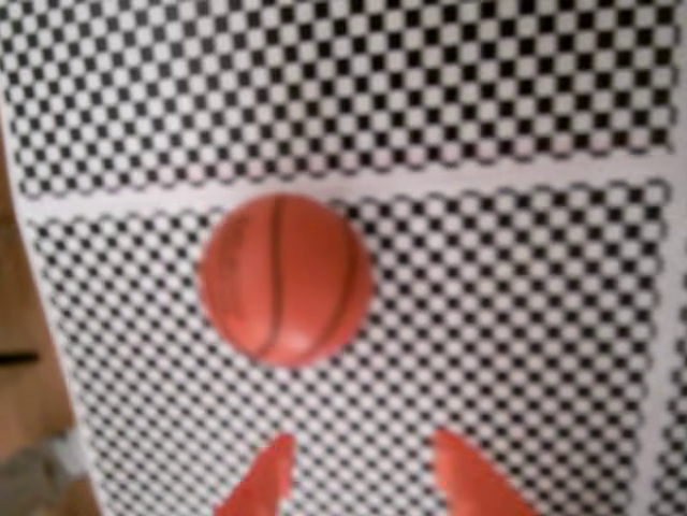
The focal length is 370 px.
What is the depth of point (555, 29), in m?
0.133
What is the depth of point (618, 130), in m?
0.138
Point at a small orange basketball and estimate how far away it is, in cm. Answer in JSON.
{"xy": [283, 277], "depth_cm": 10.7}
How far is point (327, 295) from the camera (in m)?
0.110
